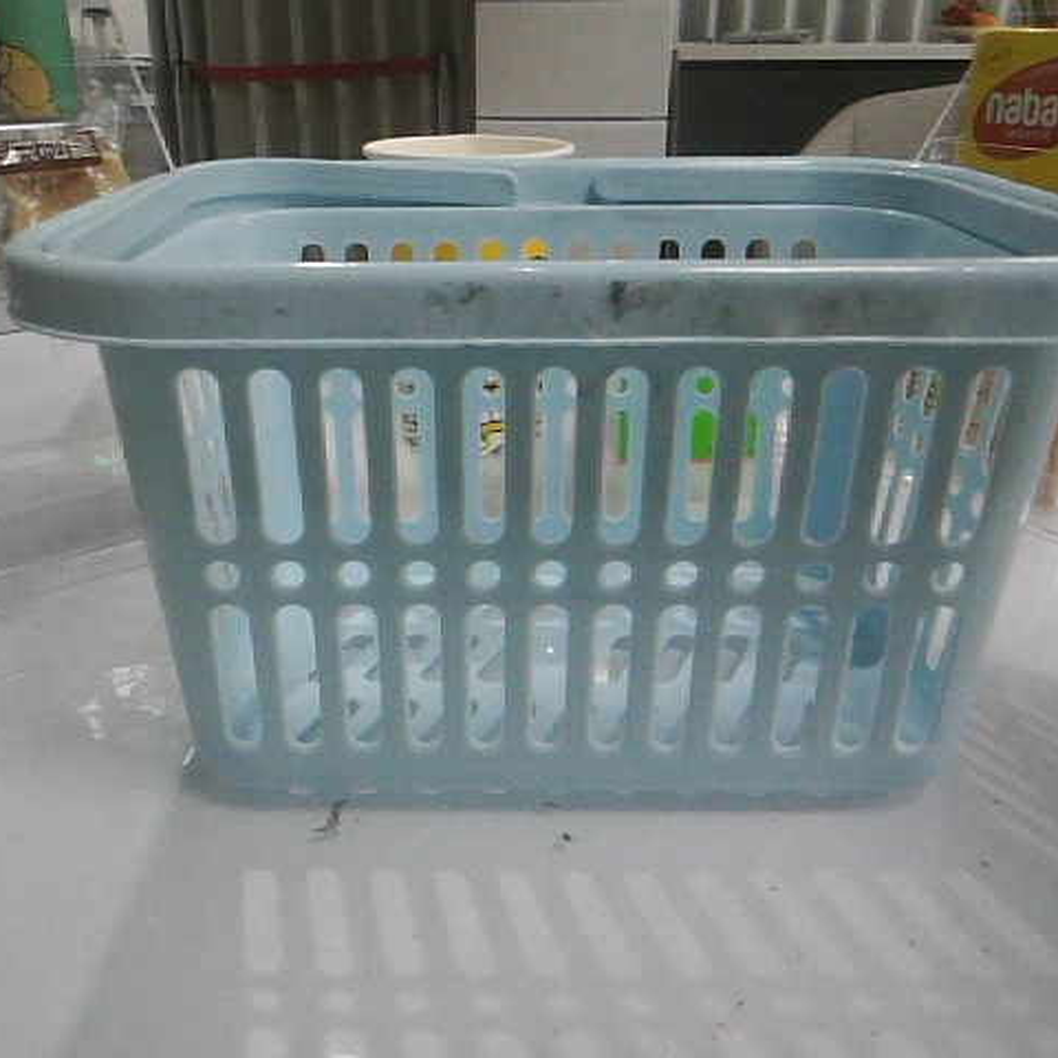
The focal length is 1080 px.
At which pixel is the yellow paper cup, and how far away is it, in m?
(402, 148), 0.665 m
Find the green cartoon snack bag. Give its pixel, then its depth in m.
(9, 60), 0.589 m
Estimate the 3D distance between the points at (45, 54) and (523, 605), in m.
0.476
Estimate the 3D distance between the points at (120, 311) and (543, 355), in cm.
10.6
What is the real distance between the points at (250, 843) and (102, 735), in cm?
8.9
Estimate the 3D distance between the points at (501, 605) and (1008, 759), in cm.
19.8
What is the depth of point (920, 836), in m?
0.345
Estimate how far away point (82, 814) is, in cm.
35.8
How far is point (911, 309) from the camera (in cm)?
25.9
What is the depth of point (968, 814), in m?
0.354
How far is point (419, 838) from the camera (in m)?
0.349
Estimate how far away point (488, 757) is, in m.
0.345
